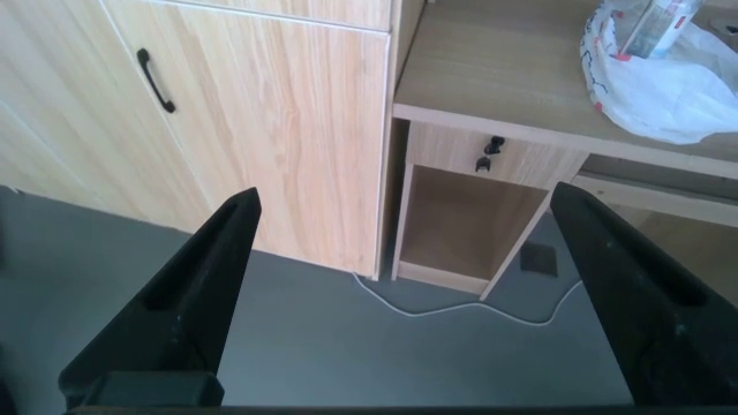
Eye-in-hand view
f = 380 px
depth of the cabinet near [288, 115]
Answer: ~25.1 inches.
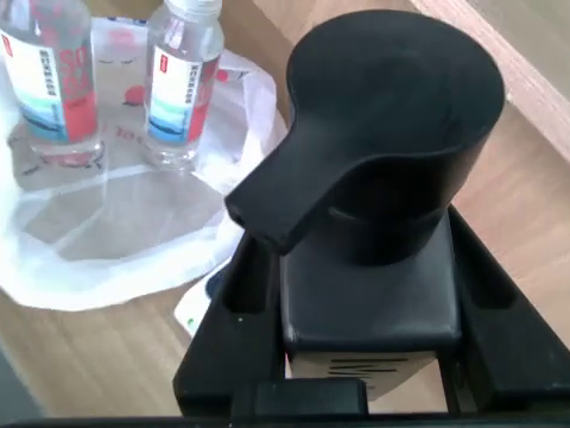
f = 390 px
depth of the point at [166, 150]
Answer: ~15.7 inches.
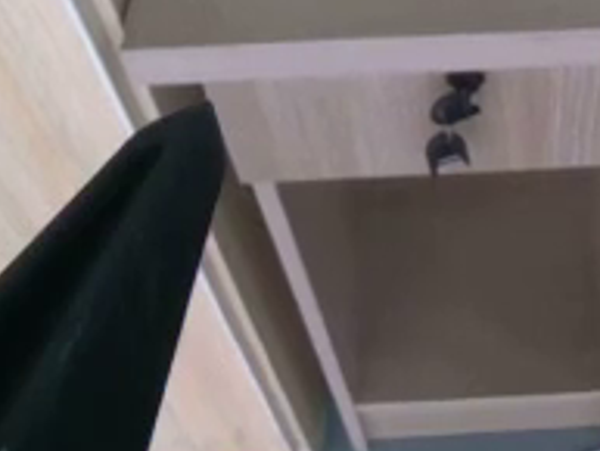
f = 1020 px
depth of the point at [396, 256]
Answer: ~41.6 inches.
